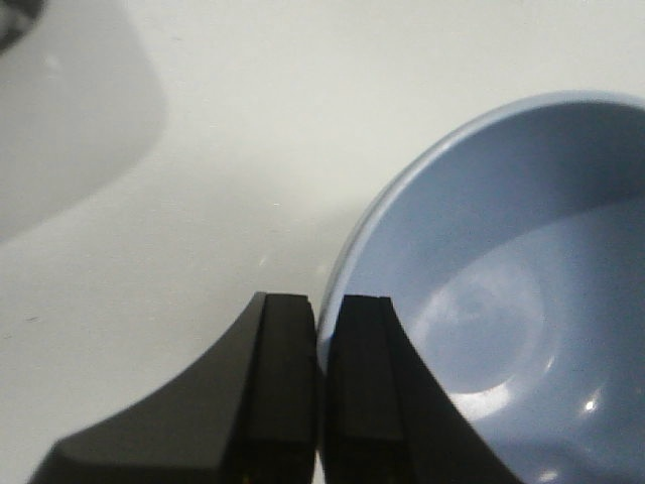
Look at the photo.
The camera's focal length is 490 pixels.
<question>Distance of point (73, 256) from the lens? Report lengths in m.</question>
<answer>That's 0.284 meters.</answer>
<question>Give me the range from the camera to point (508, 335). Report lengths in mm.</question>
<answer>It's roughly 172 millimeters from the lens.</answer>
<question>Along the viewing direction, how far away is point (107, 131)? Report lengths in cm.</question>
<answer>Approximately 29.7 centimeters.</answer>
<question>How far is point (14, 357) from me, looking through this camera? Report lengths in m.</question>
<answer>It's about 0.271 meters away.</answer>
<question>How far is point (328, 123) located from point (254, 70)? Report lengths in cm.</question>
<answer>Roughly 5.8 centimeters.</answer>
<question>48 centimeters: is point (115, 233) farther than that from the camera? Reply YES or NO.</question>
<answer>NO</answer>
